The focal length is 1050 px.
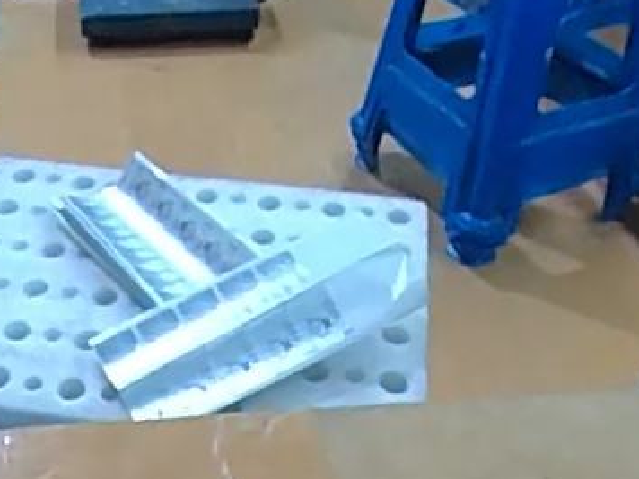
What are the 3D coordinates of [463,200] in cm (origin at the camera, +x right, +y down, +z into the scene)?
(24.6, -6.9, 185.1)

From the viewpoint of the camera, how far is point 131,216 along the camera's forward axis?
112.3 cm

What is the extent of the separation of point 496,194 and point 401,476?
56.22 inches

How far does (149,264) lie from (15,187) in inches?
8.44

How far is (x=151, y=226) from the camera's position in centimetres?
110.8

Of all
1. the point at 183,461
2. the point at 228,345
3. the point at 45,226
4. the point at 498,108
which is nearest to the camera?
the point at 183,461

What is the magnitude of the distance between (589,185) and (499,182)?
233 mm

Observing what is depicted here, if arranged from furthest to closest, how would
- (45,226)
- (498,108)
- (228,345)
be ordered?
(498,108)
(45,226)
(228,345)

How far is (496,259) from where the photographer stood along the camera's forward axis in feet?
6.21

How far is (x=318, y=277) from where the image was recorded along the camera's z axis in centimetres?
99.9

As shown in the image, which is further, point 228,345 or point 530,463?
point 228,345

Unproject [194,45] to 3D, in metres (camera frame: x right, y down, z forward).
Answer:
(-0.302, -0.471, 2.512)

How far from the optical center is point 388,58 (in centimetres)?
196.3

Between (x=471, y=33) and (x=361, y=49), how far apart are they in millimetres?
522

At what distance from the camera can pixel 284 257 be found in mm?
1027

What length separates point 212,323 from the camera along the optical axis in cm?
95.8

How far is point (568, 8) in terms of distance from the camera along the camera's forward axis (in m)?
1.64

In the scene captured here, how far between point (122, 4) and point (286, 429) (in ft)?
7.10

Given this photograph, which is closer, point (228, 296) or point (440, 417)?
point (440, 417)

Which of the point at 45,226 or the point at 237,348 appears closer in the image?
the point at 237,348

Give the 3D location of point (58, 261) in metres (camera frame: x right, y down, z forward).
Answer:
(-0.271, 0.023, 1.069)

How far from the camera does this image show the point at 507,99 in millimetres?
1779

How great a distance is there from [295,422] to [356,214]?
0.72m
